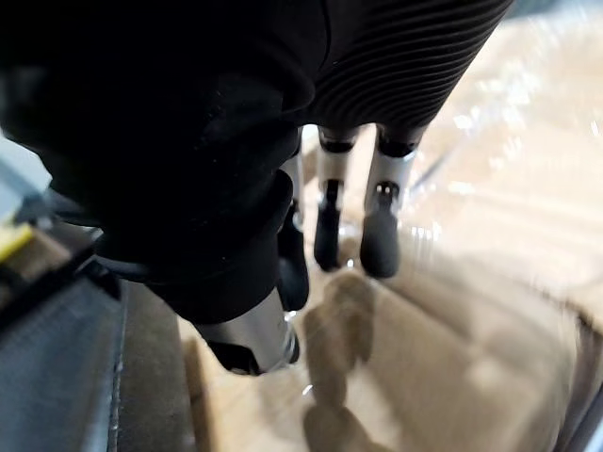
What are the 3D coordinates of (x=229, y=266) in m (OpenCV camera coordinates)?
(-0.014, 0.006, 0.061)

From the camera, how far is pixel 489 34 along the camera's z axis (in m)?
0.07

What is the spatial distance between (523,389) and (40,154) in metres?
0.16

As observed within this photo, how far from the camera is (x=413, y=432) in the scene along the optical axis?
11.1 cm

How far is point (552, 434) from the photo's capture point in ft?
0.31

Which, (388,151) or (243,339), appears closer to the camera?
(243,339)

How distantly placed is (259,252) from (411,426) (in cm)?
10.0

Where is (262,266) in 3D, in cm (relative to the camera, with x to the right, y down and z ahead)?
(-0.8, 0.7, 7.0)

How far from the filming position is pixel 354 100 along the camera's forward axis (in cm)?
7.8

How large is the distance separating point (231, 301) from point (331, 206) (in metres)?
0.09

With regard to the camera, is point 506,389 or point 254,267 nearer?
point 254,267

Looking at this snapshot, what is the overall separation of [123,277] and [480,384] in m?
0.13

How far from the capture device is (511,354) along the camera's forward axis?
116mm

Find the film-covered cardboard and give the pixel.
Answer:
[471,330]

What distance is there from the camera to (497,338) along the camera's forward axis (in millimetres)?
122

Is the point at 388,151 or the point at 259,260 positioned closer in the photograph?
the point at 259,260

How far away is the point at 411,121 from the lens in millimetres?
89

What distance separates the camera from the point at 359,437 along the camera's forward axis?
0.12 metres
